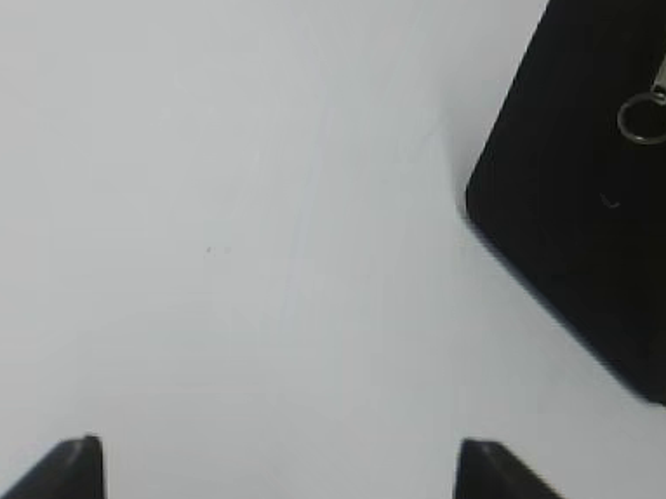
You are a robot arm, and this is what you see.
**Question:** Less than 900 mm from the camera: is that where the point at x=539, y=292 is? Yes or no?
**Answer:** yes

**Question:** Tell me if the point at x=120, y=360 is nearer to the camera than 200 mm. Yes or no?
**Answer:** no

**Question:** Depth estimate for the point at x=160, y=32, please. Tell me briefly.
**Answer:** Roughly 606 mm.

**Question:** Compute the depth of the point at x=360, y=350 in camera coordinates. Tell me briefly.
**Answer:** It's about 413 mm away.

